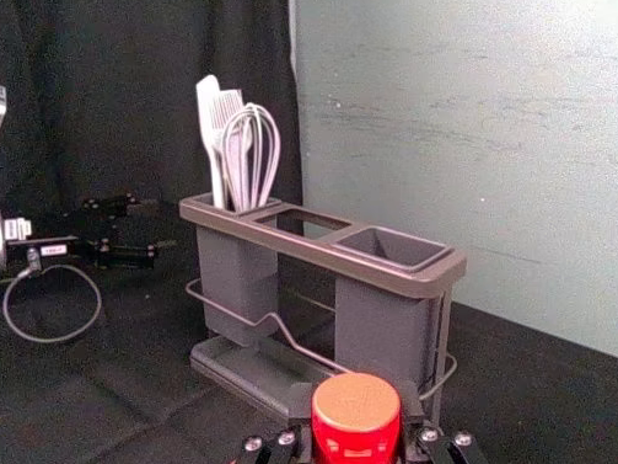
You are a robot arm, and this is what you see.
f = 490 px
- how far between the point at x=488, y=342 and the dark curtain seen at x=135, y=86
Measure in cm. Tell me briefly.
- It comes to 76.0 centimetres.
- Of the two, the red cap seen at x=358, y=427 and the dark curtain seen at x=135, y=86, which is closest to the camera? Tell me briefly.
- The red cap is closer.
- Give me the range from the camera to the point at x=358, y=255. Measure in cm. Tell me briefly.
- 29.6 centimetres, roughly.
